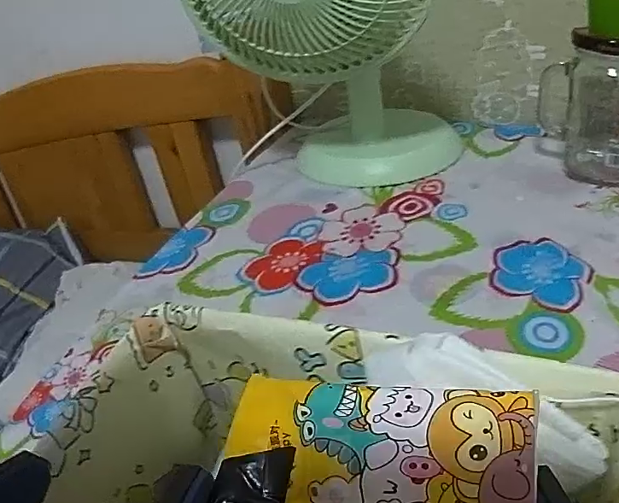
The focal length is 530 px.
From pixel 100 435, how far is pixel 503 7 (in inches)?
21.94

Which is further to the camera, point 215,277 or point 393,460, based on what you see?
point 215,277

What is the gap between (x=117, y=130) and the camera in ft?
2.61

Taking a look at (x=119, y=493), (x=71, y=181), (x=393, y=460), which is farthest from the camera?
(x=71, y=181)

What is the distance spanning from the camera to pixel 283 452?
0.11m

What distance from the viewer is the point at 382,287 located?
362mm

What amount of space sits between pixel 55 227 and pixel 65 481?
881mm

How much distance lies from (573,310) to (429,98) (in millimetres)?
377

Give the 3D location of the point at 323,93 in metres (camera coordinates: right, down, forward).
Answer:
(0.015, -0.208, 0.670)

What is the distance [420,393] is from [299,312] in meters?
0.24

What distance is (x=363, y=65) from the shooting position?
0.42 m

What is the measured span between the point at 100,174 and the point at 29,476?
2.613 feet

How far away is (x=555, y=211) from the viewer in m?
0.41

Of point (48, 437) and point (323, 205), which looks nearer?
point (48, 437)

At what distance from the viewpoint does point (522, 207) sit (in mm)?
418

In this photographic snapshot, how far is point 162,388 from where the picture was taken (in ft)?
0.70

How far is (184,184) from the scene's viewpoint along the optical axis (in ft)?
2.62

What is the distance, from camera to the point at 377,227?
1.405 ft

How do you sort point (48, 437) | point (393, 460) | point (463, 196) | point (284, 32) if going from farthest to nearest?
point (463, 196)
point (284, 32)
point (48, 437)
point (393, 460)

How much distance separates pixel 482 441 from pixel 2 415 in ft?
1.81

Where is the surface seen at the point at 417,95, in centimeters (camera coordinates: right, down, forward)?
(12.7, -19.3, 61.3)

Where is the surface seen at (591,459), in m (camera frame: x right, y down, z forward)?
(0.080, 0.057, 0.126)

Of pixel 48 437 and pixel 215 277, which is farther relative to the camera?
pixel 215 277
